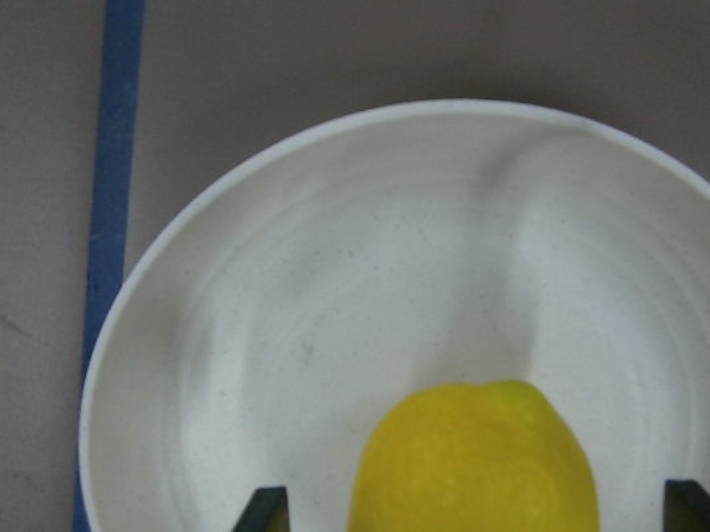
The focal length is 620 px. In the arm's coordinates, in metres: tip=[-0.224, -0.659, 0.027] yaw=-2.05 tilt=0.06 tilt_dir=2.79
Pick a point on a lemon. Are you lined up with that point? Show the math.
Lemon: at (474, 499)
Where the gripper would land: (471, 496)
Offset right in the image ≈ -0.001 m
Offset up in the image ≈ 0.015 m
Image right, in the arm's axes = (cos(yaw), sin(yaw)) = (cos(-2.05), sin(-2.05)) = (-0.461, -0.887)
Image up, in the arm's axes = (-sin(yaw), cos(yaw)) = (0.887, -0.461)
Move = offset right · image right + offset up · image up = -0.001 · (-0.461, -0.887) + 0.015 · (0.887, -0.461) = (0.014, -0.006) m
Target = tip + move = (-0.224, -0.659) + (0.014, -0.006) = (-0.210, -0.665) m
Distance to move = √(0.014² + (-0.006)²) = 0.015 m
Lined up (within 0.02 m)? 0.015 < 0.02, so yes
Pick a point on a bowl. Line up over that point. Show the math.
Bowl: at (407, 248)
Where the gripper would land: (471, 496)
Offset right in the image ≈ -0.015 m
Offset up in the image ≈ 0.063 m
Image right, in the arm's axes = (cos(yaw), sin(yaw)) = (cos(-2.05), sin(-2.05)) = (-0.461, -0.887)
Image up, in the arm's axes = (-sin(yaw), cos(yaw)) = (0.887, -0.461)
Move = offset right · image right + offset up · image up = -0.015 · (-0.461, -0.887) + 0.063 · (0.887, -0.461) = (0.063, -0.016) m
Target = tip + move = (-0.224, -0.659) + (0.063, -0.016) = (-0.161, -0.675) m
Distance to move = √(0.063² + (-0.016)²) = 0.065 m
Already lined up (within 0.02 m)? 0.065 ≥ 0.02, so no
